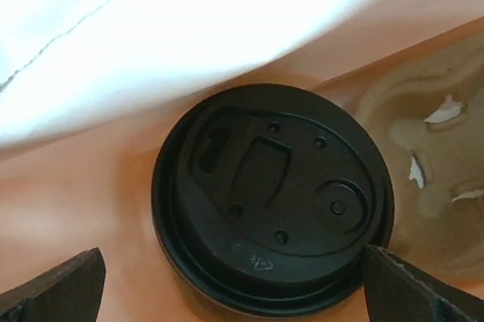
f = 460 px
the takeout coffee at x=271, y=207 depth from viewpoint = 15.5 cm
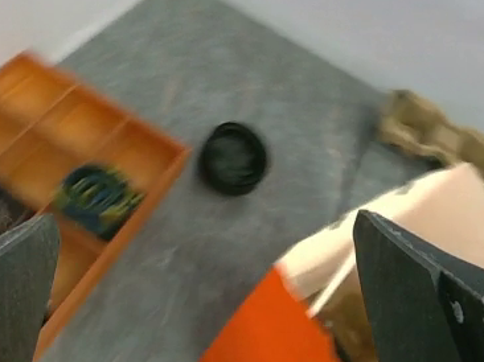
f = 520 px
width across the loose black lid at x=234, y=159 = 8.6 cm
